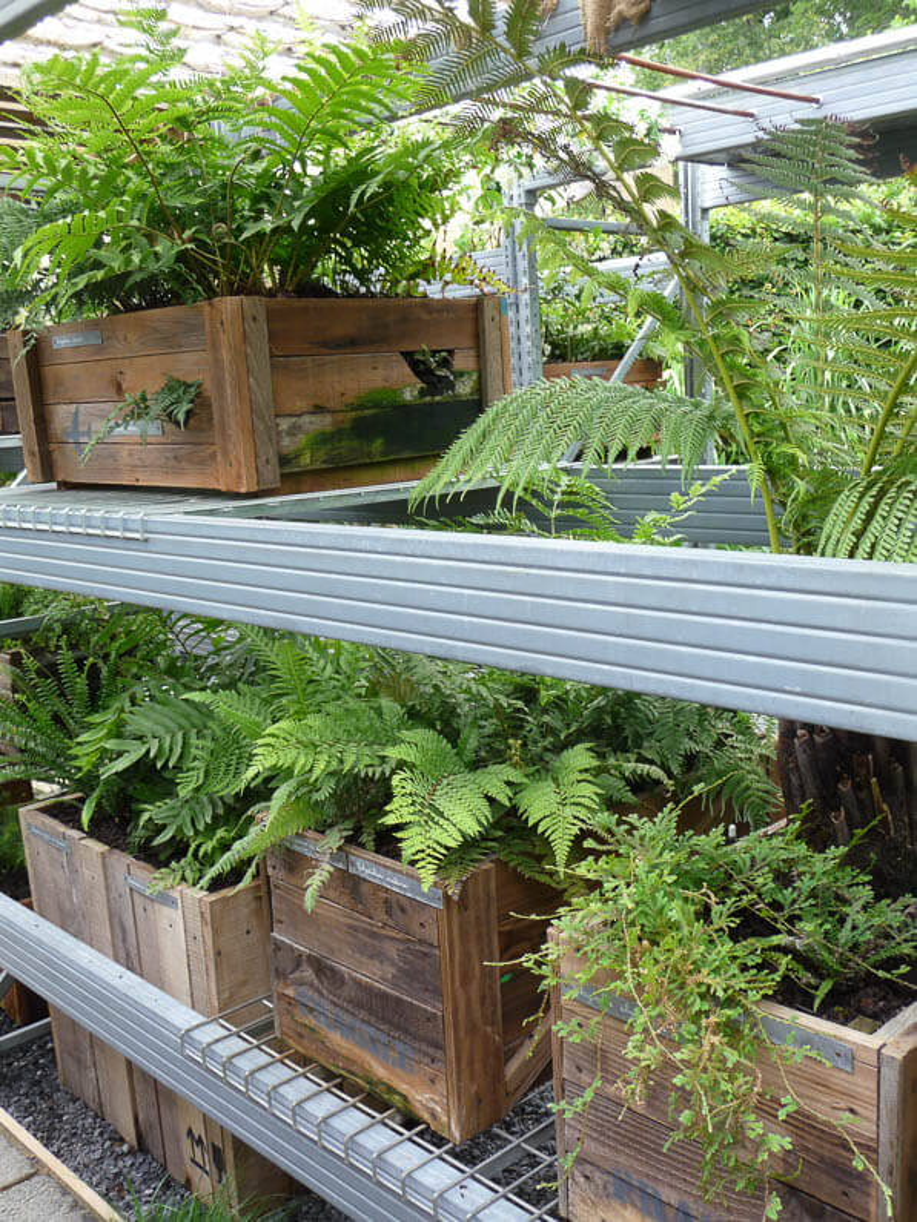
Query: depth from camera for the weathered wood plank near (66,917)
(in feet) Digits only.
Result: 9.6
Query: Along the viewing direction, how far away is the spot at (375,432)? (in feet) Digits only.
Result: 8.2
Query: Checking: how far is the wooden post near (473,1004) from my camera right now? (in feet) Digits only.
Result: 7.2
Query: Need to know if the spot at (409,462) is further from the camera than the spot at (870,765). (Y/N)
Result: Y
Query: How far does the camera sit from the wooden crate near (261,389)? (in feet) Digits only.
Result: 7.6
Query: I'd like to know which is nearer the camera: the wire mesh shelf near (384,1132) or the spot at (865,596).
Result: spot at (865,596)
